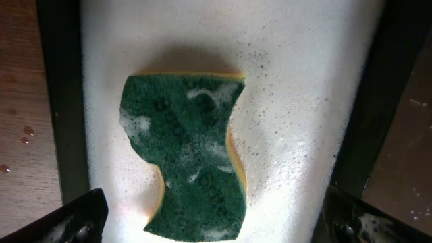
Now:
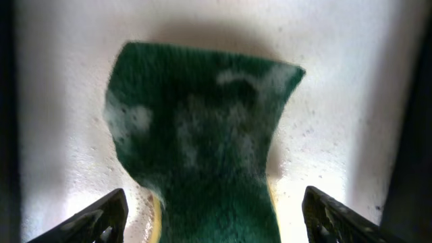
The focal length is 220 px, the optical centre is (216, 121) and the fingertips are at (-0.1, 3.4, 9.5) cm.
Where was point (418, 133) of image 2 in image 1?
[364, 105]
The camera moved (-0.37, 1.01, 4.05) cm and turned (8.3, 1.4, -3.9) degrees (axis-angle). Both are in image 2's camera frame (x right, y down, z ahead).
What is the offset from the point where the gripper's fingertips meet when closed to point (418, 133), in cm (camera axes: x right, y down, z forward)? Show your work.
Same point in image 1: (364, 105)
Lens distortion: small
Corrected for the turn = (364, 105) rotated by (-8.3, -1.4, 3.9) degrees = (356, 147)
Disparity in x = 356 - 418 = -62 px
Pixels from centre = 356 - 216 = 140 px
Depth = (focal length * move right - pixels from centre * move ahead) / disparity = (220 * (-0.37) - 140 * 4.05) / (-62) = (-81.4 - 567) / (-62) = -648.4 / (-62) = 10.5 cm
Right of the camera ≈ 9.8 cm
Down from the camera ≈ 0.6 cm
From the fingertips = (right, down, depth) - fingertips = (9.8, 0.6, 10.5) - (-0.1, 3.4, 9.5) = (9.9, -2.8, 1.0) cm
Would closing now pinch that exact spot? no
